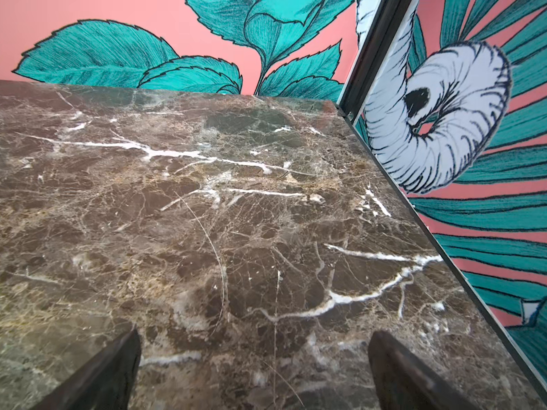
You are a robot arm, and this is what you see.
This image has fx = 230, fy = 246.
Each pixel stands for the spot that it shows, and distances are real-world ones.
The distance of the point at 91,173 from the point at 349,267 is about 10.2 in.
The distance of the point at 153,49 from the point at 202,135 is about 6.4 in.
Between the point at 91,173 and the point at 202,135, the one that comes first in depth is the point at 91,173.
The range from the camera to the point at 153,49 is 12.8 in.
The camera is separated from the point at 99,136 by 9.8 in.
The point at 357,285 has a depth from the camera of 7.7 in.
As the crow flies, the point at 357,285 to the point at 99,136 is 12.1 in.
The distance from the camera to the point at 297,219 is 9.0 in.
